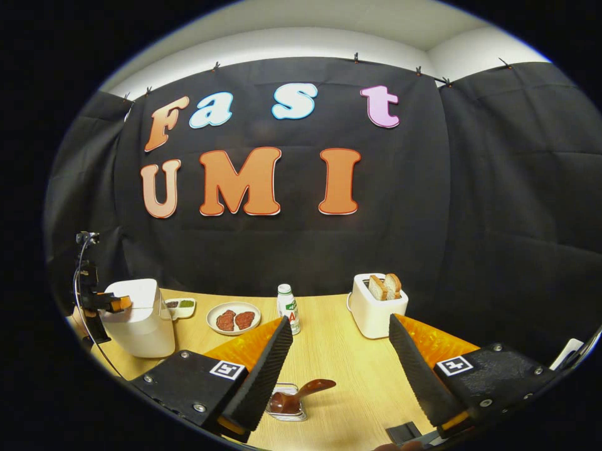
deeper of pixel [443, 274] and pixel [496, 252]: Pixel [443, 274].
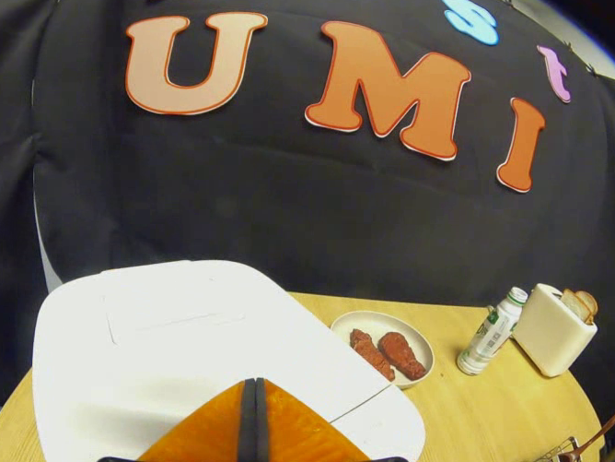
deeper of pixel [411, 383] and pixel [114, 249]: Pixel [114, 249].
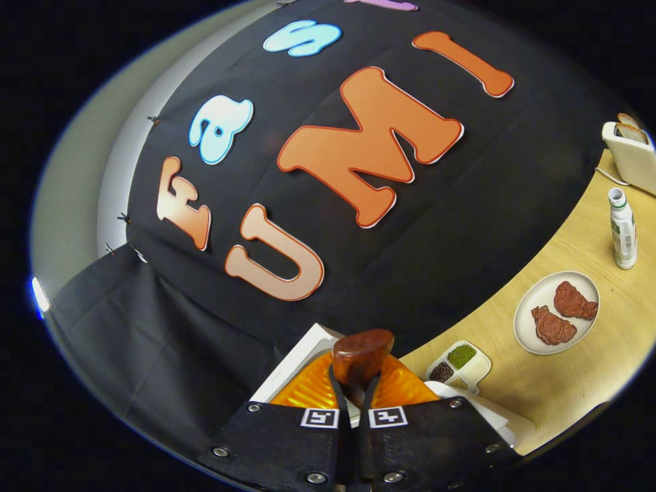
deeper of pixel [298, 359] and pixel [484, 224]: Pixel [484, 224].
